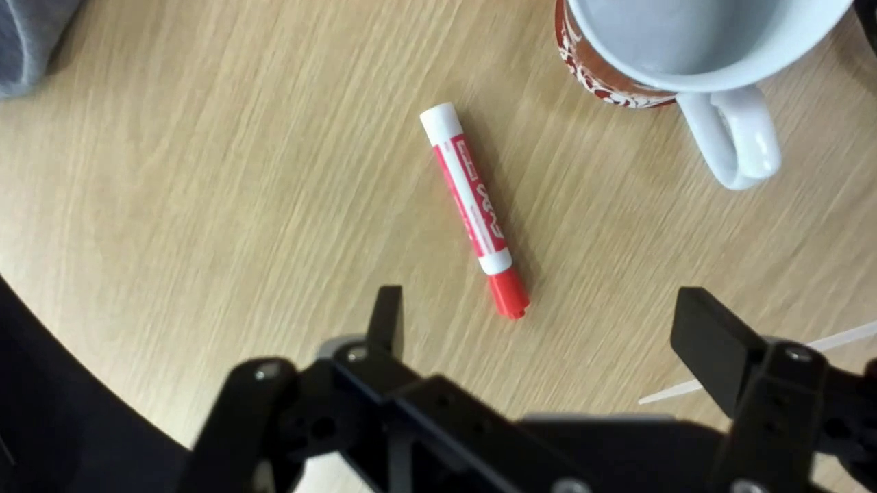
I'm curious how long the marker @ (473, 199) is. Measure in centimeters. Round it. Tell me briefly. The physical length of the marker @ (473, 199) comes to roughly 12 centimetres.
